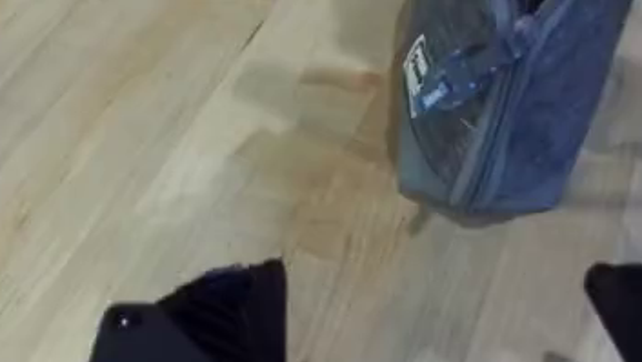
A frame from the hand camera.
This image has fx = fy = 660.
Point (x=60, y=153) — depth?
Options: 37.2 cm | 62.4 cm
37.2 cm

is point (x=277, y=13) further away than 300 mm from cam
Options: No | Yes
Yes

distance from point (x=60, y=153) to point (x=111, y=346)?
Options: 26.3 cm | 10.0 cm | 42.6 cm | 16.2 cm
26.3 cm

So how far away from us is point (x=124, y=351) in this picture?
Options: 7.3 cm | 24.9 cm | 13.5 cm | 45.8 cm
13.5 cm

